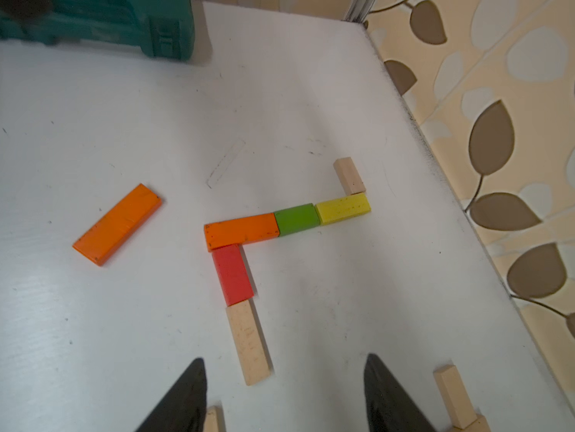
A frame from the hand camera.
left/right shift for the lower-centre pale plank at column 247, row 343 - left: 34 mm
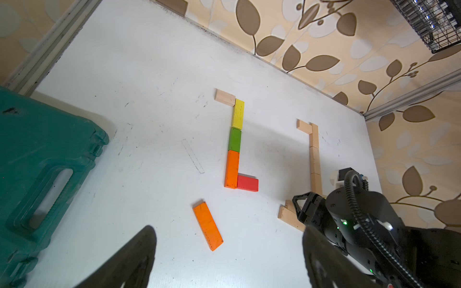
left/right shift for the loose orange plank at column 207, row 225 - left: 47 mm
